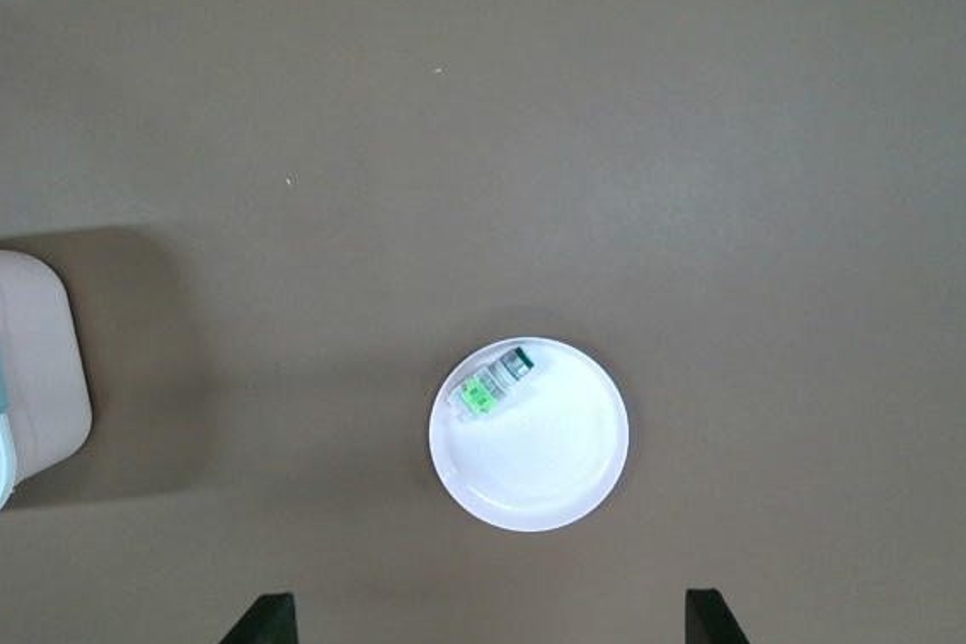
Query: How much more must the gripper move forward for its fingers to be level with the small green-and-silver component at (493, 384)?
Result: 432 millimetres.
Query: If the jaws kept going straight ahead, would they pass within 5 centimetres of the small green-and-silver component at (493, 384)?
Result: Yes.
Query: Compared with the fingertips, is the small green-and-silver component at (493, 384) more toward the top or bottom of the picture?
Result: Top.
